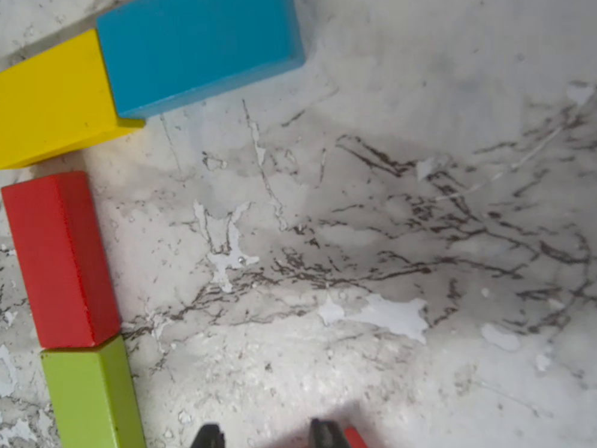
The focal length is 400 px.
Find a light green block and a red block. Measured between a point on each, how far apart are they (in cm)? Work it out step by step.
Light green block: at (89, 376), depth ≈ 15.2 cm
Red block: at (48, 206), depth ≈ 14.3 cm
Gap across the image ≈ 6.0 cm
Depth gap = 15.2 - 14.3 = 0.9 cm
Distance = √(gap across the image² + depth gap²) = √(6.0² + 0.9²) = 6.1 cm
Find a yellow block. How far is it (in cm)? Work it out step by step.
Location: (45, 106)
Edges: (28, 59), (71, 150)
Apparent size = √((71 - 28)² + (150 - 59)²) = 101 px
Physical size ≈ 3.2 cm
Depth = focal length · physical size / apparent size = 400 · 3.2 / 101 = 12.7 cm
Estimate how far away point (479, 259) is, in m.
0.115
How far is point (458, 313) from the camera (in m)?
0.119
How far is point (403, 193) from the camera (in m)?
0.118
